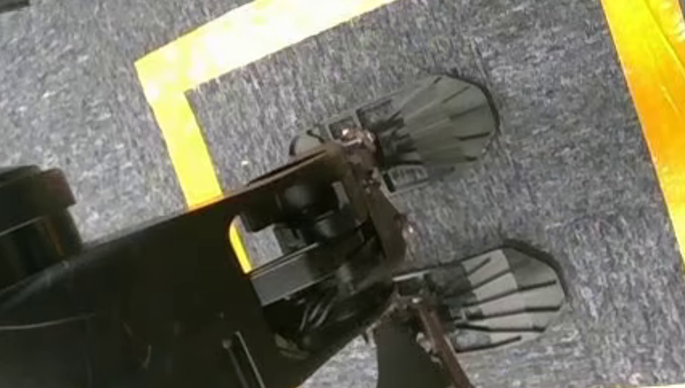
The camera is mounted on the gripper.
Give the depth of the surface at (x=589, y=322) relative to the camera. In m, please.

0.716

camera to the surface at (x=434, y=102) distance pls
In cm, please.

70.1

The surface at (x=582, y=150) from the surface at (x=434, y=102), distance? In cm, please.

14.9

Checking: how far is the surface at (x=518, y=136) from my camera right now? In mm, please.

692

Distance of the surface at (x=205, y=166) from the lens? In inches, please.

34.8

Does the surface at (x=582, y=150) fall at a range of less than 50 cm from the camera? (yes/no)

No.

